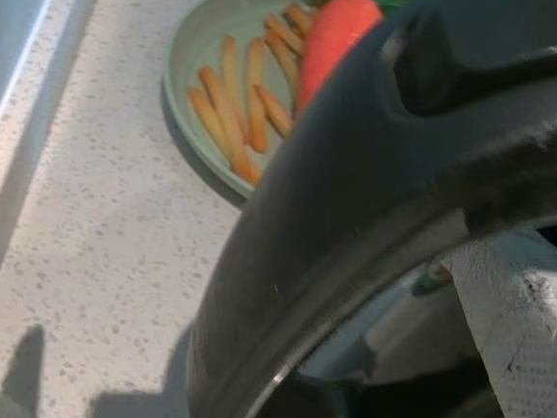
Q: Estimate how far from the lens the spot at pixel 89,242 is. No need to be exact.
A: 297 mm
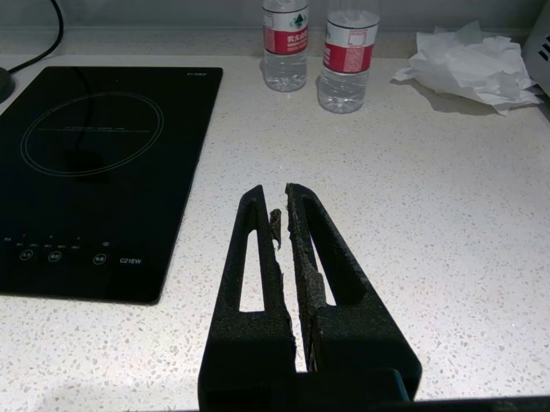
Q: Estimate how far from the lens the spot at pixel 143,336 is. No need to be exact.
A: 300 mm
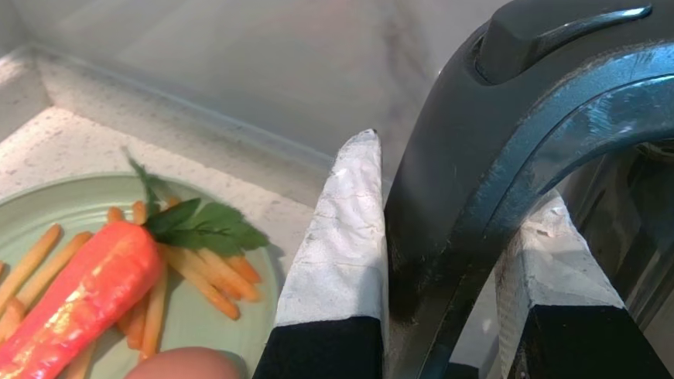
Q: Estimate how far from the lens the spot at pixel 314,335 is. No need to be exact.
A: 81 mm
